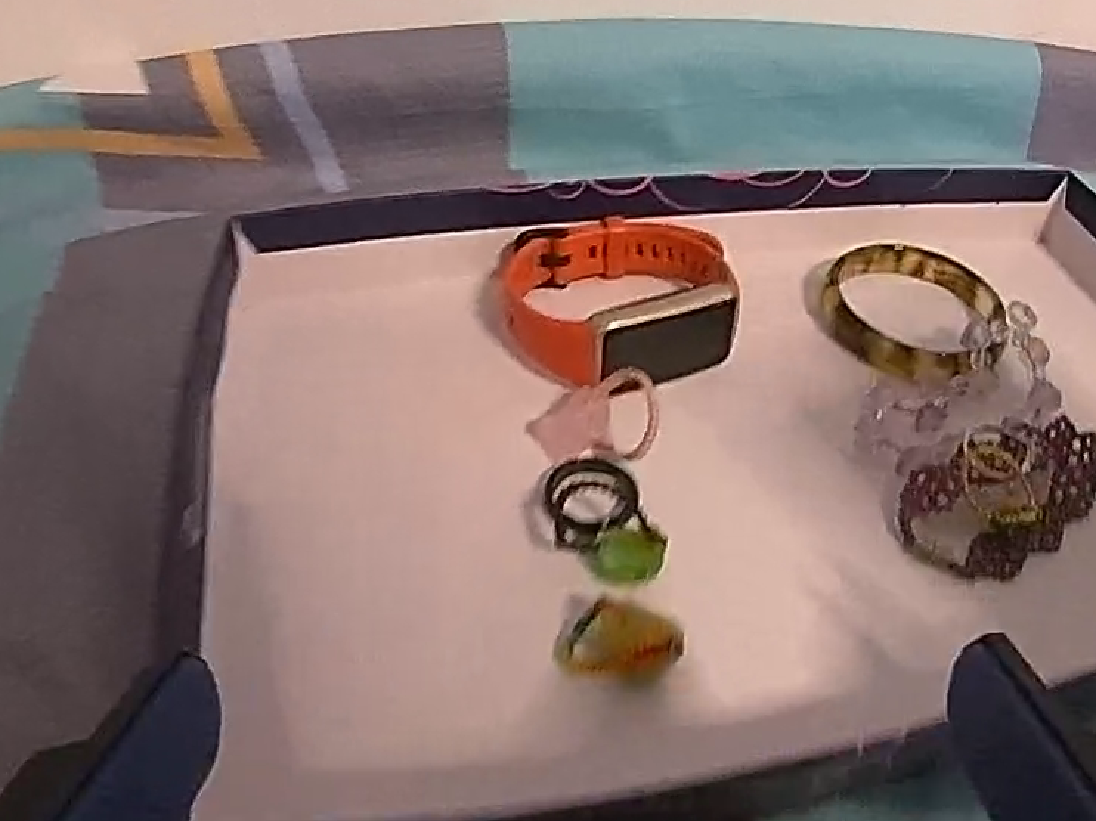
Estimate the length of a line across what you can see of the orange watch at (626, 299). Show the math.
Physical size: about 6.2 cm
Endpoints: (502, 307), (737, 293)
Size in pixels = sqrt((737 - 502)^2 + (307 - 293)^2) = 235 px
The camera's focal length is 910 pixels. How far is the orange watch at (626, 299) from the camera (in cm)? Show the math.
Distance from the camera = focal length * physical size / size in pixels = 910 * 6.2 / 235 = 24.0 cm
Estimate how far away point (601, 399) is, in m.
0.233
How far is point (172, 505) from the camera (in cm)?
17.1
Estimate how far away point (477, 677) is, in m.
0.178
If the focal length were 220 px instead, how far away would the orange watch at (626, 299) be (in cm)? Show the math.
Distance from the camera = focal length * physical size / size in pixels = 220 * 6.2 / 235 = 5.8 cm
